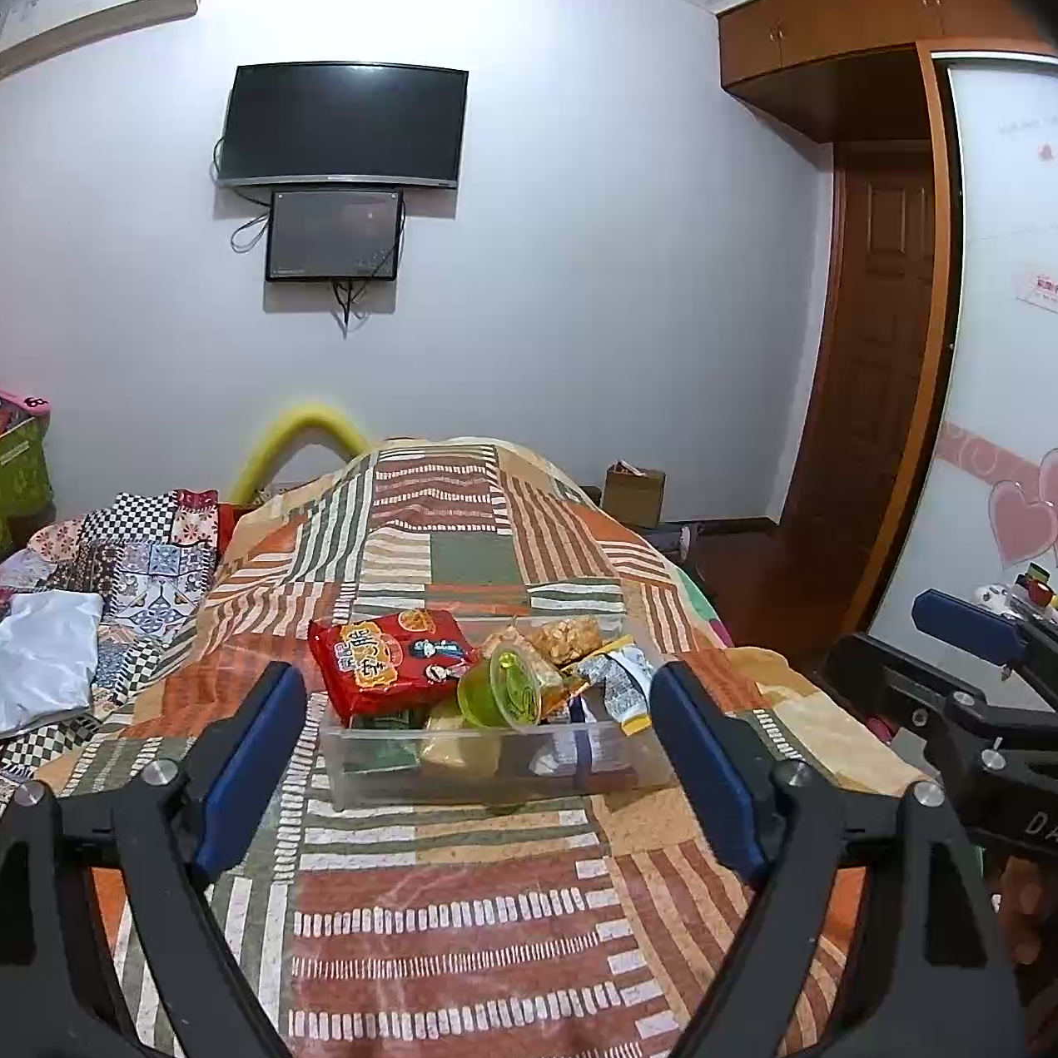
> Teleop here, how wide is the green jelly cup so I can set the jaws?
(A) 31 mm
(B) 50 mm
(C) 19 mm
(B) 50 mm
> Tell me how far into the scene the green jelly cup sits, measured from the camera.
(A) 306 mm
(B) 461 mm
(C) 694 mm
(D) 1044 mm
(A) 306 mm
